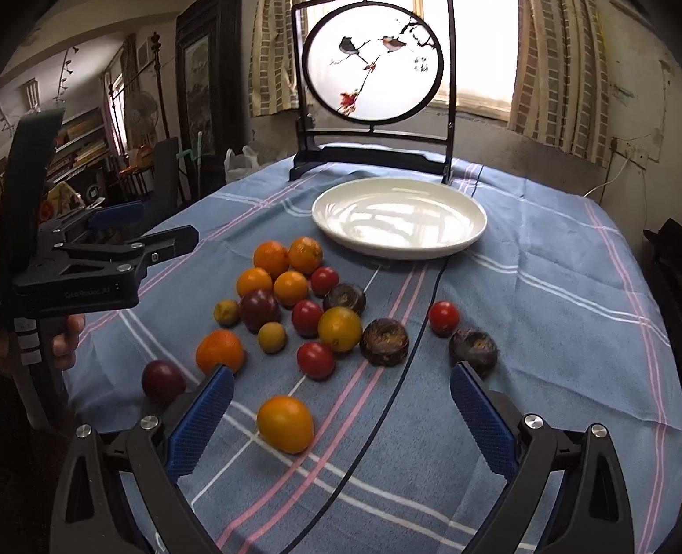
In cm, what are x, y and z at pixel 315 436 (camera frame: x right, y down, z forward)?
(-1.8, 11.1, 16.5)

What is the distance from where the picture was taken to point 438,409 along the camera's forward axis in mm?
177

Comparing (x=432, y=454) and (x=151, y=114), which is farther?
(x=151, y=114)

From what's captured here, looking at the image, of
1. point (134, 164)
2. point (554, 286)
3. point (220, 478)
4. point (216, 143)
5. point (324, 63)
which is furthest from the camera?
point (134, 164)

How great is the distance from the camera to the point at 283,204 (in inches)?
17.76

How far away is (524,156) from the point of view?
2.874ft

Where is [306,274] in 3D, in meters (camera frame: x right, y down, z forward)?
(-0.039, -0.003, 0.308)

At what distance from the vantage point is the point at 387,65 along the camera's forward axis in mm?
417

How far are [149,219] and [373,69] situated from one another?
1.821 metres

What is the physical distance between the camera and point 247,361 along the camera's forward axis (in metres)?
0.221

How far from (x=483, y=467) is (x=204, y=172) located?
199.4cm

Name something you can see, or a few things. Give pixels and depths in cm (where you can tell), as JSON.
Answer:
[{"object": "white plate", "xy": [475, 236], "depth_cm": 29.5}, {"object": "black cable", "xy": [417, 342]}]

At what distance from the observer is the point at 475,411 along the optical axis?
82mm

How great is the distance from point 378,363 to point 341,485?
0.341ft

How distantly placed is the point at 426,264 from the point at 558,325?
17.6cm

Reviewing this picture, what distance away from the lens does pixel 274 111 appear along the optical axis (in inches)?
43.50

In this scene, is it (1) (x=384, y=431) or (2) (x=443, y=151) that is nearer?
(1) (x=384, y=431)

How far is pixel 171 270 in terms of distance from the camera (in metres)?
0.339
